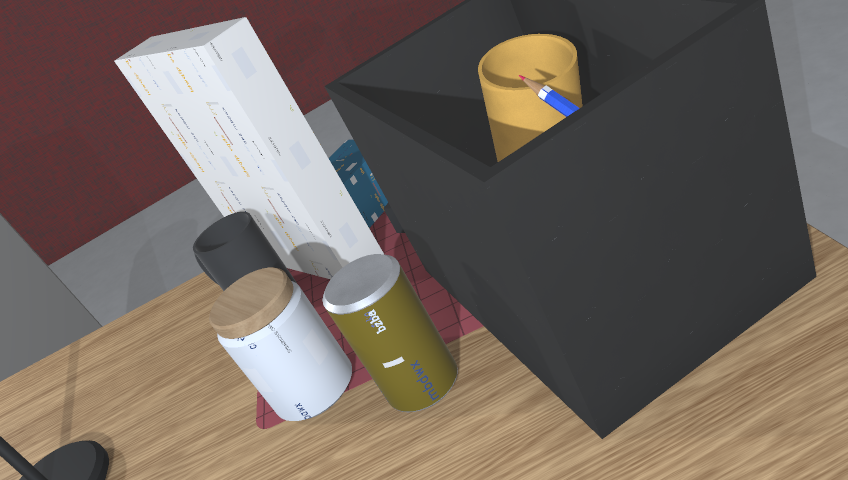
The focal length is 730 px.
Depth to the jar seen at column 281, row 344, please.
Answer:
60 centimeters
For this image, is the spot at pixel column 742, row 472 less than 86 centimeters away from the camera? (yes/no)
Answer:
yes
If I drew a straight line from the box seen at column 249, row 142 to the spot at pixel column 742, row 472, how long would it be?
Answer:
51 centimeters
